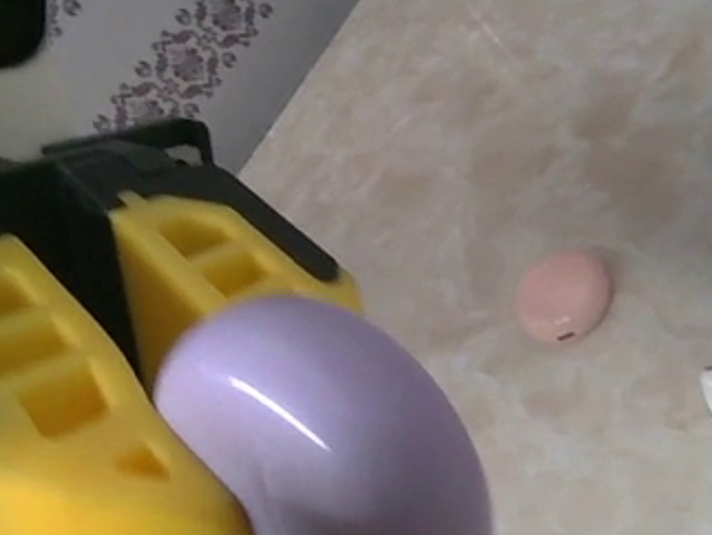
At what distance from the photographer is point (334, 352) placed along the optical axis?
98mm

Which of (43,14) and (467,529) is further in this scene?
(43,14)

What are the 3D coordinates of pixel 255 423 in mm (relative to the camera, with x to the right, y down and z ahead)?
(-11, 17, 97)

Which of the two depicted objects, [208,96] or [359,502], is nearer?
[359,502]

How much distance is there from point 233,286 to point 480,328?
334 mm

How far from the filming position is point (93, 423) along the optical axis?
11.1 cm

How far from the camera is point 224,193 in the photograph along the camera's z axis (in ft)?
0.516

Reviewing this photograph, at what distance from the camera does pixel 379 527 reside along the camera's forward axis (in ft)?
0.312

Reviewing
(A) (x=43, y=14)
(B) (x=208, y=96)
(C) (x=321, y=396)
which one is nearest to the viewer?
(C) (x=321, y=396)

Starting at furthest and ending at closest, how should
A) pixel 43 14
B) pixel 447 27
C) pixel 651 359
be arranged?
pixel 447 27 → pixel 651 359 → pixel 43 14

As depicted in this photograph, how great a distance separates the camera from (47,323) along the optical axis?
0.122 metres

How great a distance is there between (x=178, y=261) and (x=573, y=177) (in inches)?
14.73

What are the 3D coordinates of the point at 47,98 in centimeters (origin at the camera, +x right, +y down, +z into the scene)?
(-5.6, -3.1, 16.3)

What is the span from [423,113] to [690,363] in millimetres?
309

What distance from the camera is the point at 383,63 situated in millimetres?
698

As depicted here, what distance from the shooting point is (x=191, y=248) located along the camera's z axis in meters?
0.148

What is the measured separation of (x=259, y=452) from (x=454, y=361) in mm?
369

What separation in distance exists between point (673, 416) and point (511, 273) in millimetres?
135

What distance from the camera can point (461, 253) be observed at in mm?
506

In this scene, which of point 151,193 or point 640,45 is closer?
point 151,193

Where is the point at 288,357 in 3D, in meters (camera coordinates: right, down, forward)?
(-0.007, 0.010, 0.098)

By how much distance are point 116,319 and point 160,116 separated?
2.148ft

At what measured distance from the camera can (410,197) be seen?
57.1 cm
